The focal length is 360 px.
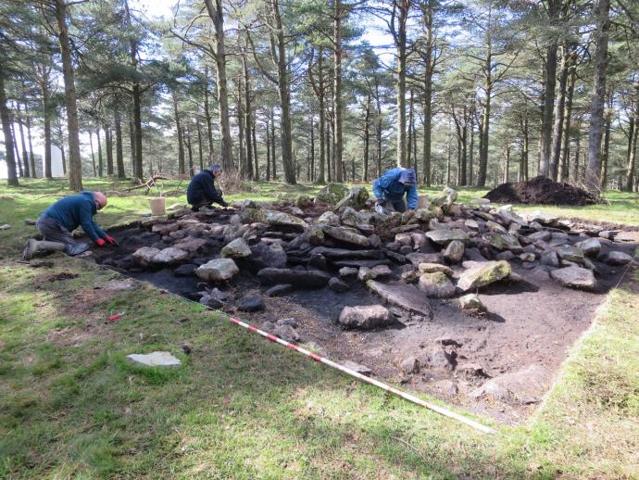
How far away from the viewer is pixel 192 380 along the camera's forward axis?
2230 mm

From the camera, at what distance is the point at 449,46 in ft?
57.4

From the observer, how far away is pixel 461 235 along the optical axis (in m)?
4.98

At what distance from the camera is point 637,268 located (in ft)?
15.2

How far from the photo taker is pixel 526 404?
218 cm

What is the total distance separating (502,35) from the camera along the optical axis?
11.1 metres

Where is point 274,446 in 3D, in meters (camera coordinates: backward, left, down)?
(-1.72, 0.22, 0.99)

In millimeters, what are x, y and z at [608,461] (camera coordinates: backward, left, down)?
(-1648, -1341, 1028)

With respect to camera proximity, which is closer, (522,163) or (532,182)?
(532,182)

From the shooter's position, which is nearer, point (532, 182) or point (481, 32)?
point (532, 182)

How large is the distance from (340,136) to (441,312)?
39.6 feet

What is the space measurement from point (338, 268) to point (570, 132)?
1968cm

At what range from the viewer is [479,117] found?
2502 cm

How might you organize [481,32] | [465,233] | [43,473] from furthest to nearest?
1. [481,32]
2. [465,233]
3. [43,473]

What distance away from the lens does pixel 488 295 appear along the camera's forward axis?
3898 mm

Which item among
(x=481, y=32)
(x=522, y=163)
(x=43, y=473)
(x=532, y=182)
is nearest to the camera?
(x=43, y=473)

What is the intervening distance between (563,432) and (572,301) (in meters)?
2.39

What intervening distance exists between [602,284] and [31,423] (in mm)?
5438

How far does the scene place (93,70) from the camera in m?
13.7

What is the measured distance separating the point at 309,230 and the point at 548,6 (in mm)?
13880

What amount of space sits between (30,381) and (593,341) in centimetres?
394

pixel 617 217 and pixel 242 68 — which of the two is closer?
pixel 617 217

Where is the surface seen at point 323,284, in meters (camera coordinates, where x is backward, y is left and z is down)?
(-4.12, -0.05, 0.51)
